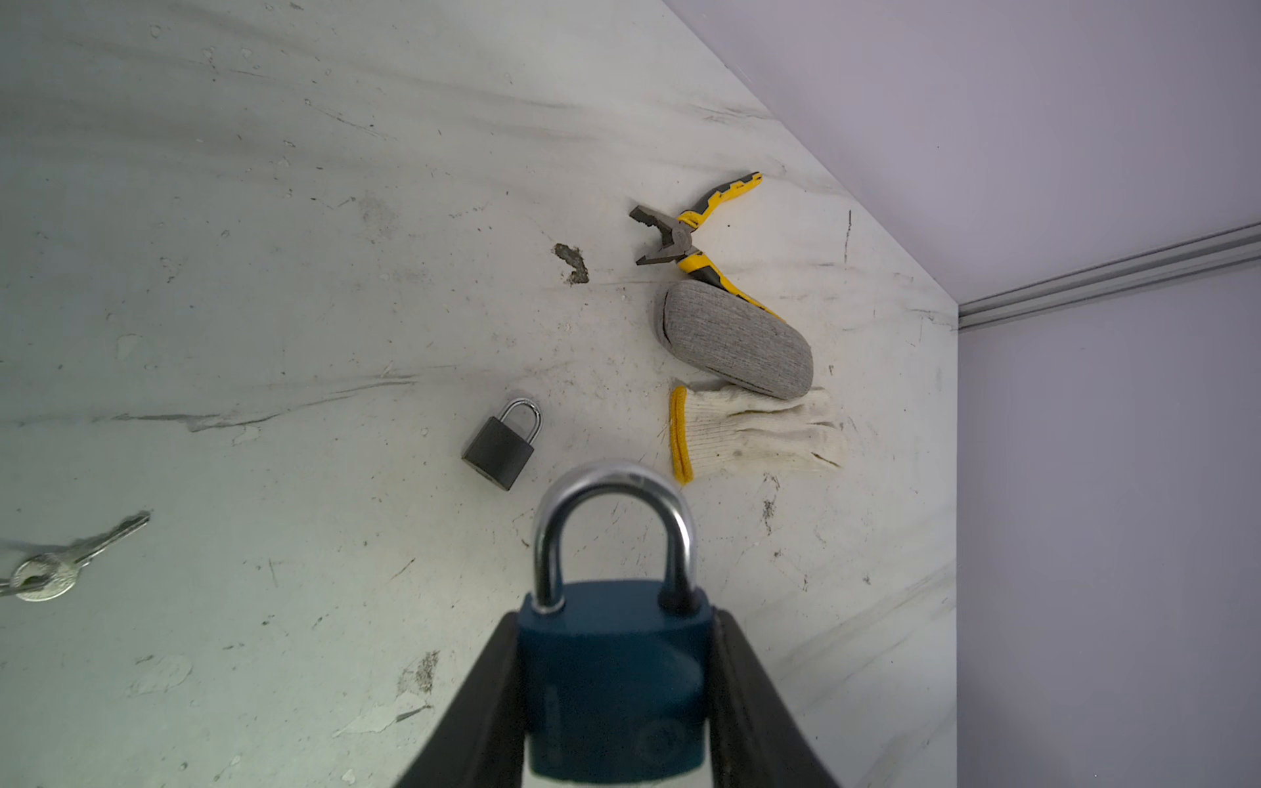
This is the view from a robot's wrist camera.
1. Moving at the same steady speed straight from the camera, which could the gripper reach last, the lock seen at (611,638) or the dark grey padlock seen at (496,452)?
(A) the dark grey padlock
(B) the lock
A
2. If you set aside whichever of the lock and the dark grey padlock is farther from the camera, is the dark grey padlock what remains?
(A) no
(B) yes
A
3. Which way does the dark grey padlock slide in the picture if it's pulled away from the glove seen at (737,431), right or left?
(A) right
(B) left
B
